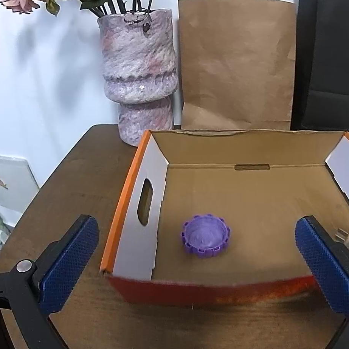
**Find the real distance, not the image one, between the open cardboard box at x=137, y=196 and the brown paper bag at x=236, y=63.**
0.262 m.

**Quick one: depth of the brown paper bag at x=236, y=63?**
0.365 m.

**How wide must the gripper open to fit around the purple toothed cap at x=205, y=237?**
0.053 m.

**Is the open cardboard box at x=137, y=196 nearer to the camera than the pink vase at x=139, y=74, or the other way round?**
The open cardboard box.

